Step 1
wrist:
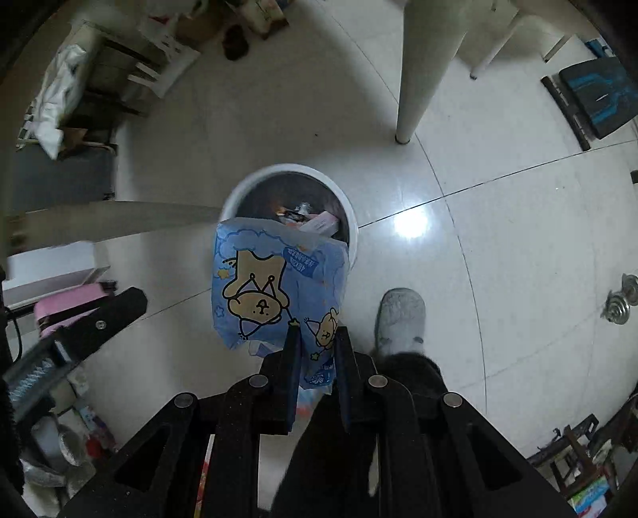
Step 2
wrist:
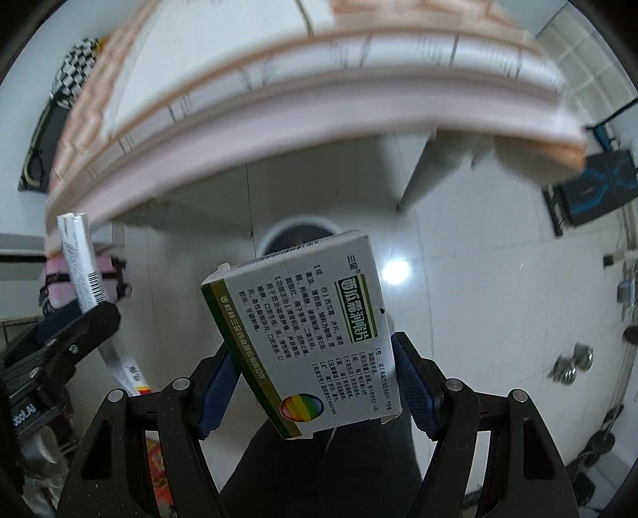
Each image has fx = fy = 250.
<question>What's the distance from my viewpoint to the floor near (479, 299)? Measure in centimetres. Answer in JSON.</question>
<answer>{"result_cm": 71.5}</answer>
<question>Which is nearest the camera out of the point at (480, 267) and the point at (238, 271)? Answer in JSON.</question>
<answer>{"result": "point at (238, 271)"}</answer>
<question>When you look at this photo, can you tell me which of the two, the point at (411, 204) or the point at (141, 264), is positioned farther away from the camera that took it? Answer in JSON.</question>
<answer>{"result": "point at (141, 264)"}</answer>
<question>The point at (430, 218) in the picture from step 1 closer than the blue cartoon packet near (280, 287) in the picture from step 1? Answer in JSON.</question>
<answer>{"result": false}</answer>
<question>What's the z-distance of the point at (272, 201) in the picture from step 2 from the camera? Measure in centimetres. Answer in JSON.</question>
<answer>{"result_cm": 82.3}</answer>
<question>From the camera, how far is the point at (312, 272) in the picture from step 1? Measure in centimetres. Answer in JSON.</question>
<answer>{"result_cm": 11.7}</answer>
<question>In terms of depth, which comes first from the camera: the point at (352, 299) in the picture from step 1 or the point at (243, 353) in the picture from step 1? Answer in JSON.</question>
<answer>{"result": "point at (352, 299) in the picture from step 1"}</answer>
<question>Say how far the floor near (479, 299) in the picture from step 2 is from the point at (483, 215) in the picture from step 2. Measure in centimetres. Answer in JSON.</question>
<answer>{"result_cm": 29.6}</answer>
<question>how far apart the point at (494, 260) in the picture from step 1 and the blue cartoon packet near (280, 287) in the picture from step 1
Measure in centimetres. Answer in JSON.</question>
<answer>{"result_cm": 62.6}</answer>
